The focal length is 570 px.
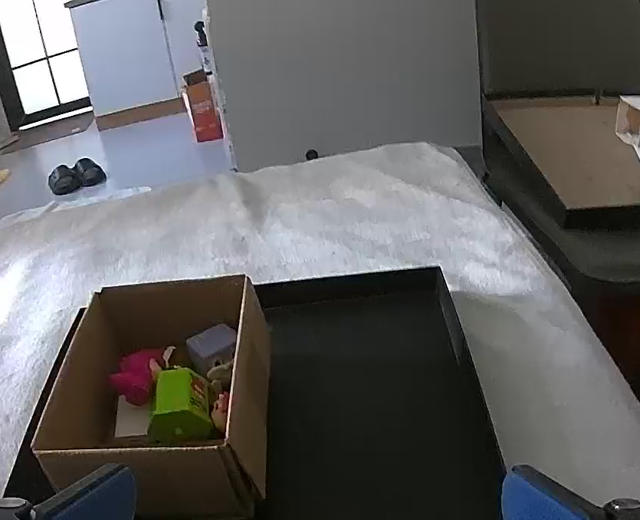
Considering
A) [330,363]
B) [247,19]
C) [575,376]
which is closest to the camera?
[575,376]

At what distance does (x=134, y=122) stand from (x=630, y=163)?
2.479 metres

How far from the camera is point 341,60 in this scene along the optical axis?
5.526ft

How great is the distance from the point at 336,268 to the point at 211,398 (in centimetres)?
25.0

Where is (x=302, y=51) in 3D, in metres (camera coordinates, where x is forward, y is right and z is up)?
(1.648, -0.052, 0.634)

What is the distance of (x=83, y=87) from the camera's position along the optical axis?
300.9 cm

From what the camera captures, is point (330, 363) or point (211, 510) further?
point (330, 363)

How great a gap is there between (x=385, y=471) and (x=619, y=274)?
0.405m

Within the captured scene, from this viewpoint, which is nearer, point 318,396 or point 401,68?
point 318,396

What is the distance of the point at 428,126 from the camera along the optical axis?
72.18 inches

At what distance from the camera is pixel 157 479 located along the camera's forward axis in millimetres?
338

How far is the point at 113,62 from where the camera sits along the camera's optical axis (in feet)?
8.504

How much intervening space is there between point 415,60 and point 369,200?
3.632 feet

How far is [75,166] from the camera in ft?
7.026

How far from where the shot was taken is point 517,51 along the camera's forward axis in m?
0.914

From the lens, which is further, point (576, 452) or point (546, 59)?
point (546, 59)

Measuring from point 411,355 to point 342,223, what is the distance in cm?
27.1

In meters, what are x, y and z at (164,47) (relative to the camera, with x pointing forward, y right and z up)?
(2.595, -0.750, 1.053)

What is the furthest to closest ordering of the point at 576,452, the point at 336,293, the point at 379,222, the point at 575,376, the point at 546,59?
the point at 546,59, the point at 379,222, the point at 336,293, the point at 575,376, the point at 576,452

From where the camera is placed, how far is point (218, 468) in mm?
332

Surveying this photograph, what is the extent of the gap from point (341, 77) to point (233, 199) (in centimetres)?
100.3

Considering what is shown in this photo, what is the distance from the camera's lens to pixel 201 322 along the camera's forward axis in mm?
497

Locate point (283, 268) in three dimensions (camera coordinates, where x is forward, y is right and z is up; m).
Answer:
(0.671, -0.042, -0.009)
